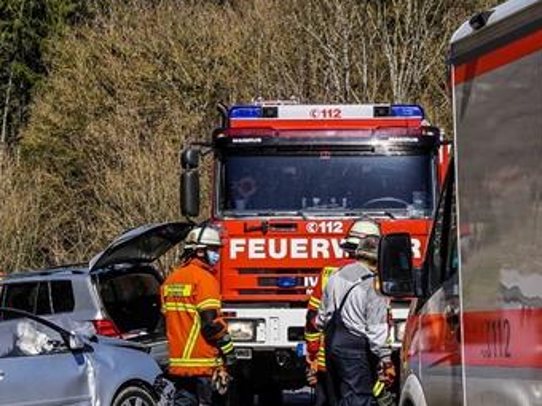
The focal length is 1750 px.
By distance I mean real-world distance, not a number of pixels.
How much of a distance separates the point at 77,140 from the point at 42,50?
59.0ft

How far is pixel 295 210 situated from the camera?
18.3 m

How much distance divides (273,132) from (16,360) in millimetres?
4162

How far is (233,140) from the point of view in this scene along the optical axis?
18506mm

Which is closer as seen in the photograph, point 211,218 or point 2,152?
point 211,218

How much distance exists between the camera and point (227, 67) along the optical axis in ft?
145

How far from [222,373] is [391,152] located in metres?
4.90

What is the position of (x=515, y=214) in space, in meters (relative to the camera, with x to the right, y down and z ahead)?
(1.19, 0.05, 8.58)

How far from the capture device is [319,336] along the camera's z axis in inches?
536

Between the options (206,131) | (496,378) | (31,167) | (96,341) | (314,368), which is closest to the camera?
(496,378)

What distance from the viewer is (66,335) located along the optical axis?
16.4 metres

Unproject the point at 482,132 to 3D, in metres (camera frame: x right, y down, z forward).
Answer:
(1.09, -0.36, 9.07)

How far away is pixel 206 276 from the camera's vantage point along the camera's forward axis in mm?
14171

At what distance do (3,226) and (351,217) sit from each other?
3121 centimetres

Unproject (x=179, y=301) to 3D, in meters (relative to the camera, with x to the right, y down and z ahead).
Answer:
(-0.74, 0.80, 14.14)

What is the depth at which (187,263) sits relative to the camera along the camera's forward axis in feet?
47.0

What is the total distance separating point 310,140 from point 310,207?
718mm

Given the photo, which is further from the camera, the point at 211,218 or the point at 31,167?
the point at 31,167

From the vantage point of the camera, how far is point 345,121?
18.4 meters

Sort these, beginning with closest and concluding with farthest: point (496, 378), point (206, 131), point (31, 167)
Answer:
point (496, 378) < point (206, 131) < point (31, 167)

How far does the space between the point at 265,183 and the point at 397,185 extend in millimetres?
1384

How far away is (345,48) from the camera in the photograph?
39627 mm

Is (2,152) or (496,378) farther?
(2,152)
